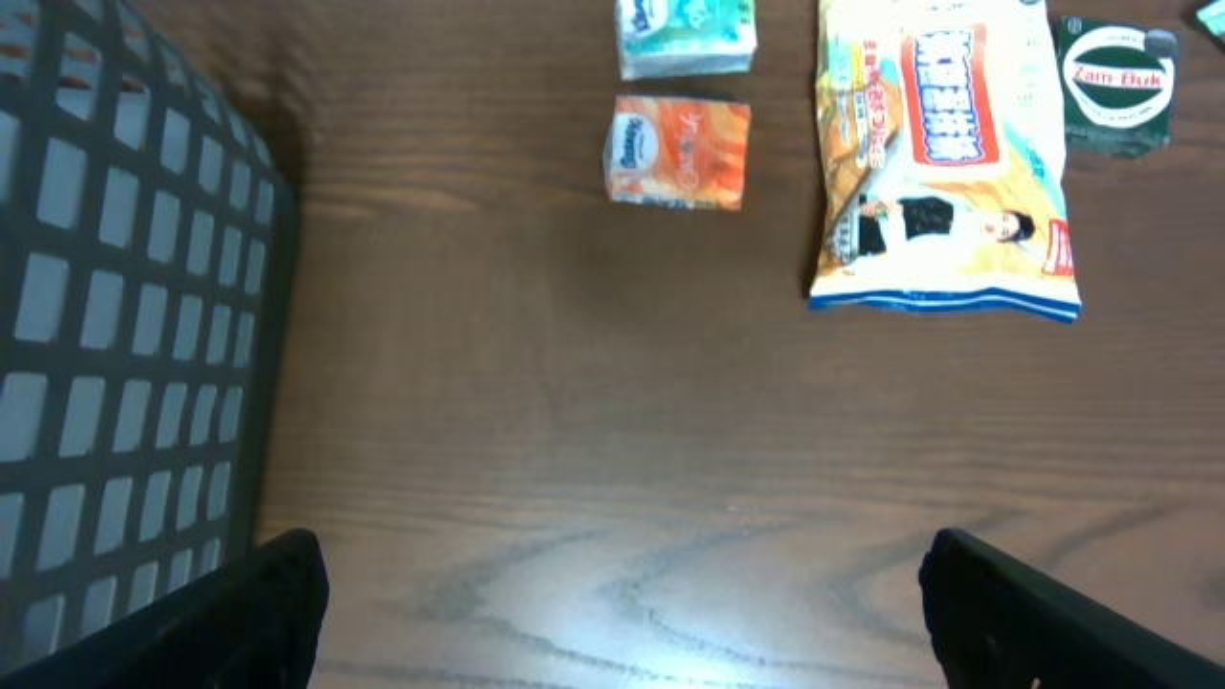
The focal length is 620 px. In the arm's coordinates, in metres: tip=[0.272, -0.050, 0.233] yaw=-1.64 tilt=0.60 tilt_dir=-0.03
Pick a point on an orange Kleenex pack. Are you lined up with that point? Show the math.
Orange Kleenex pack: at (678, 136)
Where the gripper would land if it went straight down: (627, 472)
Gap right in the picture ~ 0.026 m
Gap up in the picture ~ 0.174 m
Picture right, in the arm's axes = (cos(yaw), sin(yaw)) = (cos(-1.64), sin(-1.64)) = (-0.069, -0.998)
Picture up, in the arm's axes = (-sin(yaw), cos(yaw)) = (0.998, -0.069)
Move = gap right * picture right + gap up * picture up = 0.026 * (-0.069, -0.998) + 0.174 * (0.998, -0.069) = (0.172, -0.038) m
New position = tip + move = (0.272, -0.050) + (0.172, -0.038) = (0.444, -0.088) m
Distance to move = sqrt(0.172**2 + (-0.038)**2) = 0.176 m
Lined up (within 0.02 m)? 0.176 >= 0.02, so no
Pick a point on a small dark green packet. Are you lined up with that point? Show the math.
Small dark green packet: at (1116, 56)
Where the gripper would land if it went straight down: (627, 472)
Gap right in the picture ~ 0.256 m
Gap up in the picture ~ 0.218 m
Picture right, in the arm's axes = (cos(yaw), sin(yaw)) = (cos(-1.64), sin(-1.64)) = (-0.069, -0.998)
Picture up, in the arm's axes = (-sin(yaw), cos(yaw)) = (0.998, -0.069)
Move = gap right * picture right + gap up * picture up = 0.256 * (-0.069, -0.998) + 0.218 * (0.998, -0.069) = (0.200, -0.271) m
New position = tip + move = (0.272, -0.050) + (0.200, -0.271) = (0.472, -0.321) m
Distance to move = sqrt(0.200**2 + (-0.271)**2) = 0.337 m
Lined up (within 0.02 m)? 0.337 >= 0.02, so no
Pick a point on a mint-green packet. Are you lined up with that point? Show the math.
Mint-green packet: at (682, 37)
Where the gripper would land if it went straight down: (627, 472)
Gap right in the picture ~ 0.028 m
Gap up in the picture ~ 0.229 m
Picture right, in the arm's axes = (cos(yaw), sin(yaw)) = (cos(-1.64), sin(-1.64)) = (-0.069, -0.998)
Picture up, in the arm's axes = (-sin(yaw), cos(yaw)) = (0.998, -0.069)
Move = gap right * picture right + gap up * picture up = 0.028 * (-0.069, -0.998) + 0.229 * (0.998, -0.069) = (0.227, -0.044) m
New position = tip + move = (0.272, -0.050) + (0.227, -0.044) = (0.499, -0.094) m
Distance to move = sqrt(0.227**2 + (-0.044)**2) = 0.231 m
Lined up (within 0.02 m)? 0.231 >= 0.02, so no
